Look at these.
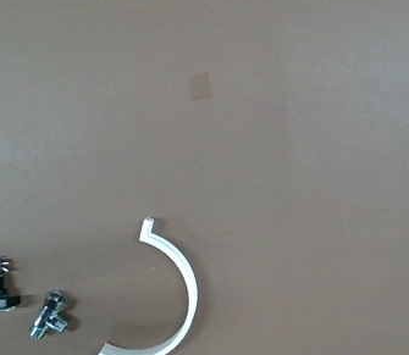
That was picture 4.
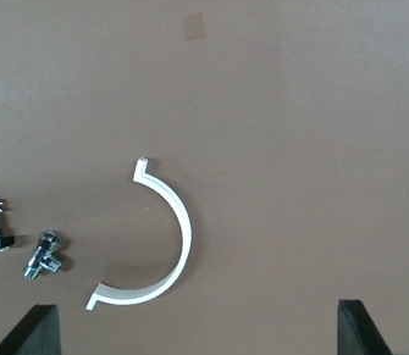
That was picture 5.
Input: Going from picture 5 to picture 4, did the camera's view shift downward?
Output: no
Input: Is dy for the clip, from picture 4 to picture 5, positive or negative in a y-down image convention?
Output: negative
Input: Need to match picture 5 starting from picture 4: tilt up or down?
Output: down
